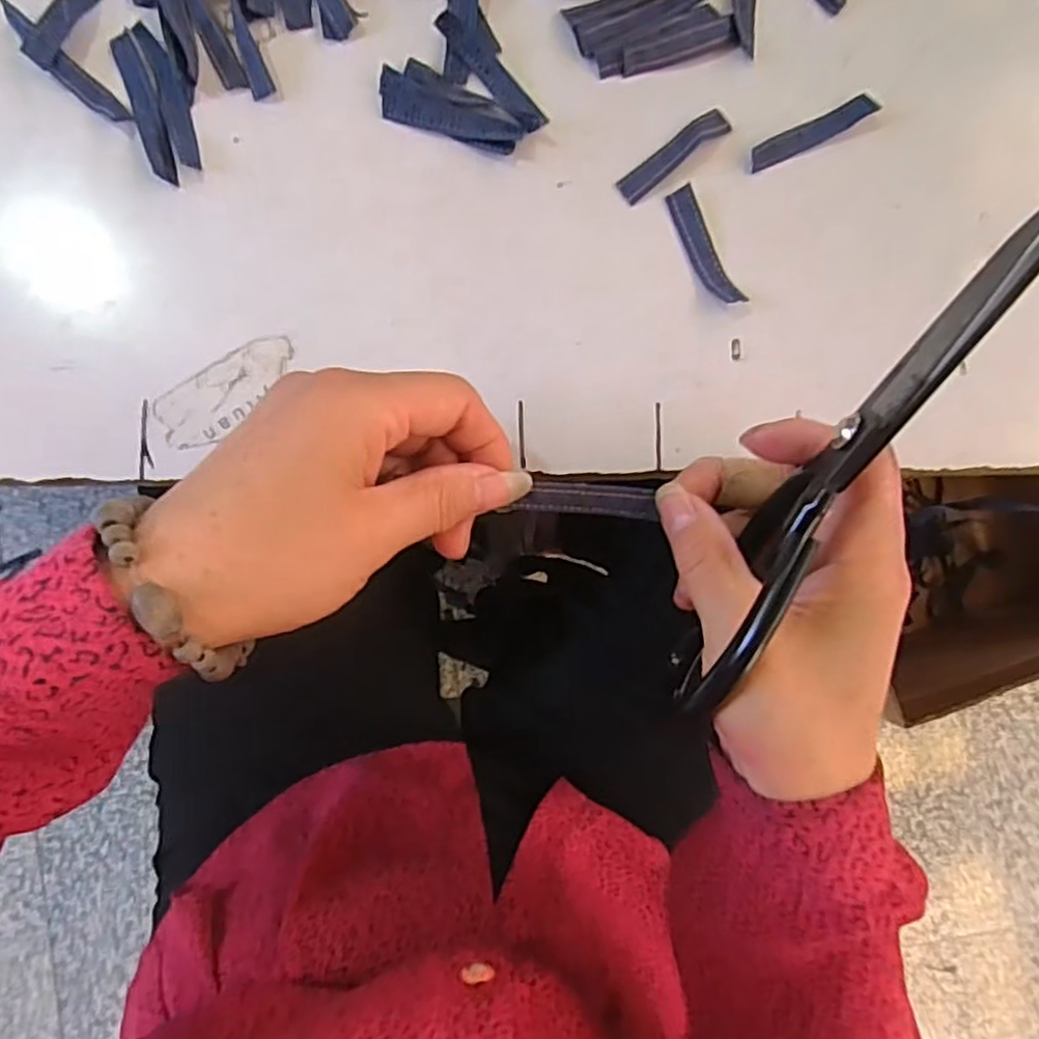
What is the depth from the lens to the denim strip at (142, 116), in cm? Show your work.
Edges: (121, 33), (173, 185)
Real size across the view ≈ 6.1 cm
Size in pixels = √((173 − 121)² + (185 − 33)²) = 161 px
Focal length ≈ 720 px
Depth = focal length × real size / size in pixels = 720 × 6.1 / 161 = 27.3 cm
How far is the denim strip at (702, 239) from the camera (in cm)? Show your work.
Edges: (675, 190), (732, 304)
Real size across the view ≈ 5.2 cm
Size in pixels = √((732 − 675)² + (304 − 190)²) = 127 px
Depth = focal length × real size / size in pixels = 720 × 5.2 / 127 = 29.5 cm
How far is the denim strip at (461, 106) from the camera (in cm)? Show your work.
Edges: (379, 90), (523, 136)
Real size across the view ≈ 6.0 cm
Size in pixels = √((523 − 379)² + (136 − 90)²) = 151 px
Depth = focal length × real size / size in pixels = 720 × 6.0 / 151 = 28.6 cm
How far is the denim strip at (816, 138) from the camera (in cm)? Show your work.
Edges: (750, 164), (877, 101)
Real size across the view ≈ 5.9 cm
Size in pixels = √((877 − 750)² + (164 − 101)²) = 142 px
Depth = focal length × real size / size in pixels = 720 × 5.9 / 142 = 29.9 cm
